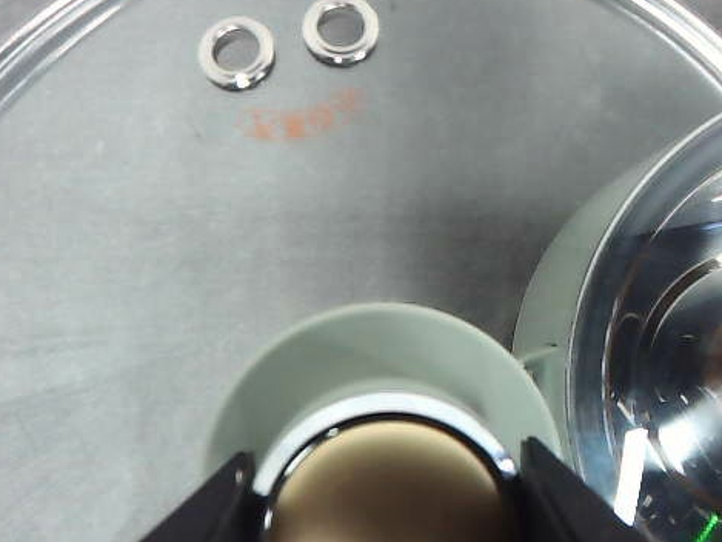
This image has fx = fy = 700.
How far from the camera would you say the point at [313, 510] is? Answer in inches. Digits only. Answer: 4.1
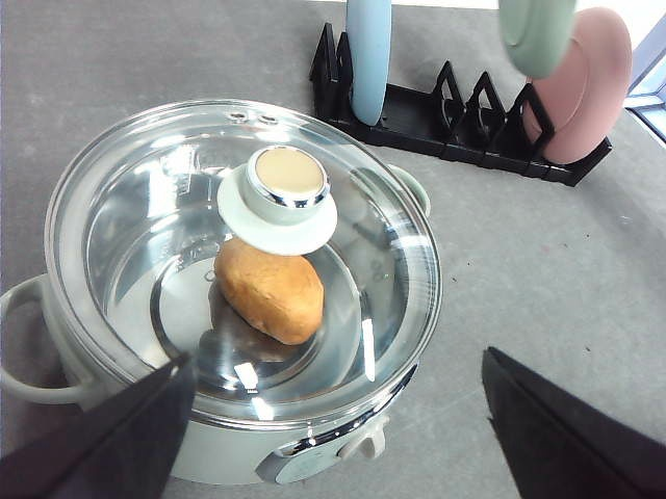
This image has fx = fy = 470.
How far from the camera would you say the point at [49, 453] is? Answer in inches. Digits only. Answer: 3.1
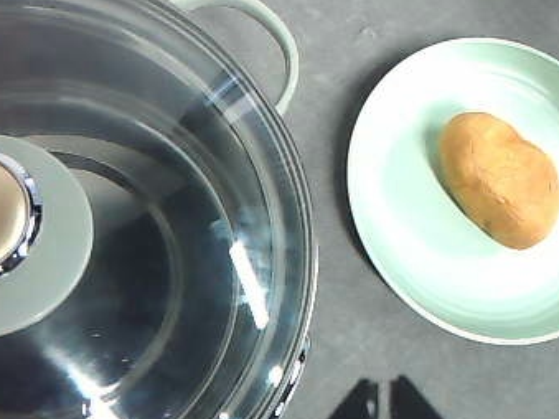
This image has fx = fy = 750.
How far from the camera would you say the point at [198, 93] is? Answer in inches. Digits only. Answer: 13.5
